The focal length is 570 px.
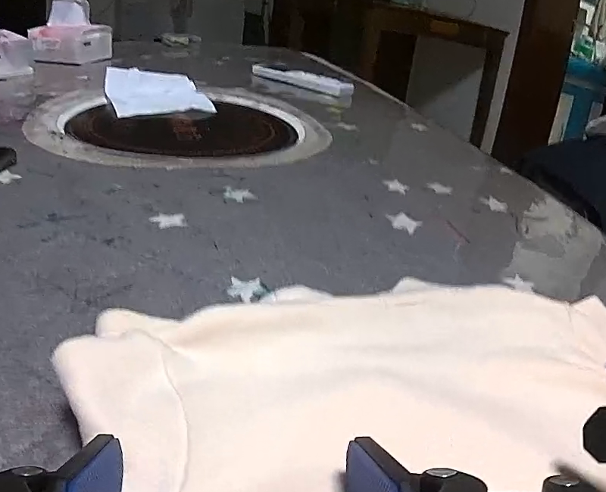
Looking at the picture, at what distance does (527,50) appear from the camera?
2.323 meters

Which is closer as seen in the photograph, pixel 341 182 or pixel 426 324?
pixel 426 324

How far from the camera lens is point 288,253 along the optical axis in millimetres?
331

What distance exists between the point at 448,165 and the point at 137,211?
33.1 centimetres

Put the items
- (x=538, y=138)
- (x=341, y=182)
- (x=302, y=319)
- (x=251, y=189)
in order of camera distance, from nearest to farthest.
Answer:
(x=302, y=319)
(x=251, y=189)
(x=341, y=182)
(x=538, y=138)

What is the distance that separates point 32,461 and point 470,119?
2.830 metres

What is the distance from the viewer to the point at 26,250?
0.292 m

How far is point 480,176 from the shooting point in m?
0.541

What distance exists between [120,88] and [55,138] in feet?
0.586

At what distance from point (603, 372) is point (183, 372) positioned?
0.636 feet

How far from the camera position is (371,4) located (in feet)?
7.004

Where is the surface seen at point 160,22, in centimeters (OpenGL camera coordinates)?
(-116.0, 193.8, -444.4)

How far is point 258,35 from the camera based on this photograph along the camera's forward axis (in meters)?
4.557

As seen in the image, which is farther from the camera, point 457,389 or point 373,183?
point 373,183

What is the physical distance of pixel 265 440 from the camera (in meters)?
0.165

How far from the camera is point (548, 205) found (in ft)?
1.666

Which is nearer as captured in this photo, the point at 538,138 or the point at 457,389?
the point at 457,389

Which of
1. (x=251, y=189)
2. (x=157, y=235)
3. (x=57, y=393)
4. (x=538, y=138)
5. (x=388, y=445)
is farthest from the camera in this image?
(x=538, y=138)

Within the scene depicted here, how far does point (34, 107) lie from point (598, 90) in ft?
10.241

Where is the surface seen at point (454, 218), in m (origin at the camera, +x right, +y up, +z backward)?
(0.118, 0.023, -0.427)

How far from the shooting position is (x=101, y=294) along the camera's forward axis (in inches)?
10.40

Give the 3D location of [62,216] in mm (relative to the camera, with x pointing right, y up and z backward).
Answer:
(-152, 22, -336)

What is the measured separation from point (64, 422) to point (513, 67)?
2.597 m
